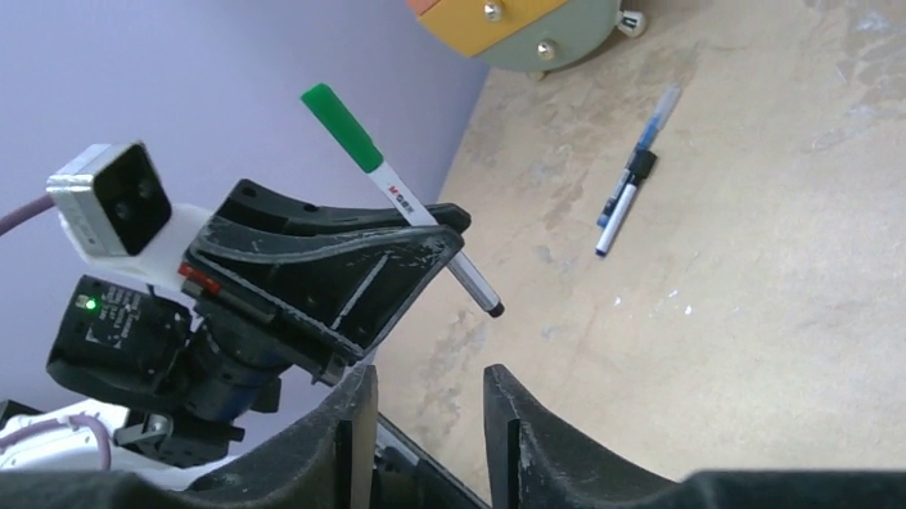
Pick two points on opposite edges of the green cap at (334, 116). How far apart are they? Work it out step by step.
Real size ~ 4.0 cm
Endpoints: (311, 89), (378, 167)
Size in the image = sqrt((378 - 311)**2 + (167 - 89)**2) = 103 px
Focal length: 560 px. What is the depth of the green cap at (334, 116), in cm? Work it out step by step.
Distance from the camera = focal length * real size / size in the image = 560 * 4.0 / 103 = 21.7 cm
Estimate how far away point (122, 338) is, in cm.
30.3
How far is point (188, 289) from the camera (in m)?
0.260
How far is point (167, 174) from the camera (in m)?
0.695
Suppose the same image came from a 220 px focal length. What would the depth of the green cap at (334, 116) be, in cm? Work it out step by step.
Distance from the camera = focal length * real size / size in the image = 220 * 4.0 / 103 = 8.5 cm
